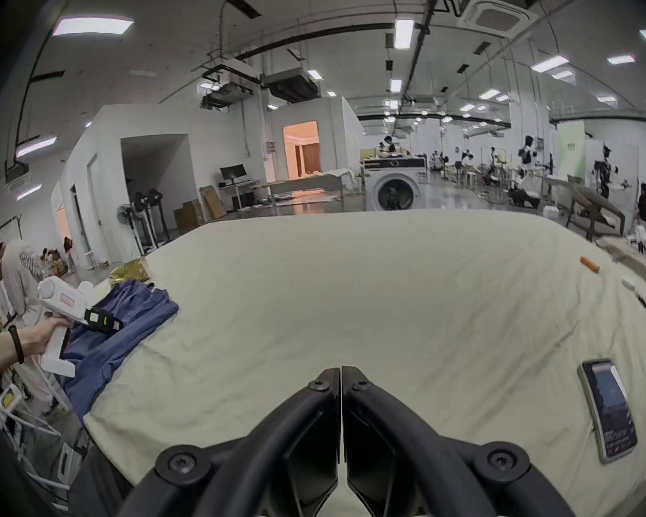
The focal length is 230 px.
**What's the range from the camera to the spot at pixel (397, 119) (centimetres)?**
The camera sees the spot at pixel (397, 119) at a depth of 669.4 centimetres.

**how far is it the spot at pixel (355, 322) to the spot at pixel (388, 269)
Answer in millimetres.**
As the crow flies, the spot at pixel (355, 322) to the spot at pixel (388, 269) is 188 millimetres.

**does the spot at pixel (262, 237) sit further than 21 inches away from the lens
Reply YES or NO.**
YES

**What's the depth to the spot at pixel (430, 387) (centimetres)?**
The distance between the lens and the spot at pixel (430, 387) is 20.6 centimetres.

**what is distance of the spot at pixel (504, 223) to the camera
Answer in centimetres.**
In this image, the depth of the spot at pixel (504, 223) is roughly 70.4 centimetres.

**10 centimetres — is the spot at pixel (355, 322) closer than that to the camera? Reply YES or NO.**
NO

